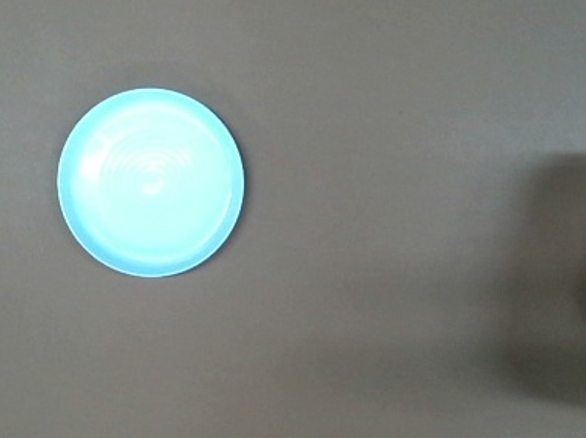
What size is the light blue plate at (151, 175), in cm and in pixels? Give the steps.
Physical size ≈ 18.5 cm
Opposite edges: (150, 89), (150, 276)
Apparent size = 276 − 89 = 187 px
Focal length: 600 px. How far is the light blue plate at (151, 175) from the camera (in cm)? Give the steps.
Distance from the camera = focal length × physical size ÷ apparent size = 600 × 18.5 ÷ 187 = 59.4 cm
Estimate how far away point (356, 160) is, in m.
0.597
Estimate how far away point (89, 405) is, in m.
0.632
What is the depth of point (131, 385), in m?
0.628
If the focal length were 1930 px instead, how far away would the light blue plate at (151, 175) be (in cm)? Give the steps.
Distance from the camera = focal length × physical size ÷ apparent size = 1930 × 18.5 ÷ 187 = 190.9 cm
